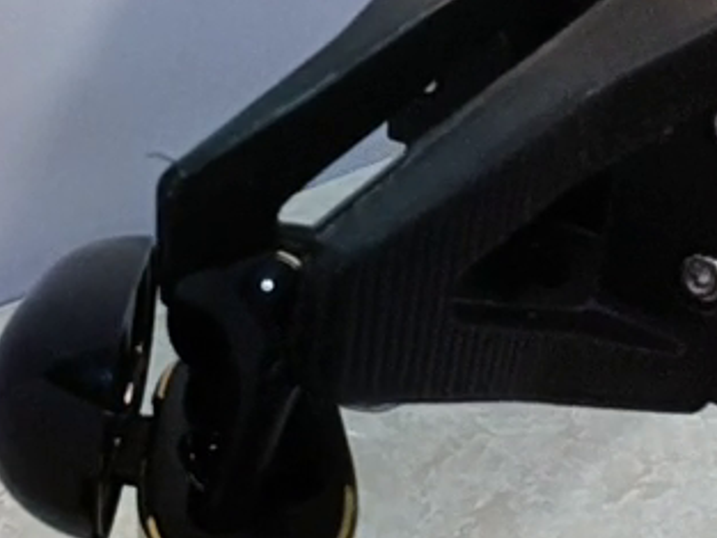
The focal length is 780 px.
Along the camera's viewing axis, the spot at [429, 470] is 48.0 cm out.
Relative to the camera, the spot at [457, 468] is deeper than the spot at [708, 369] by 37.3 cm.
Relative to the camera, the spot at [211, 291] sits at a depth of 7.4 cm.
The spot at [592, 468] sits 48.1 cm from the camera.
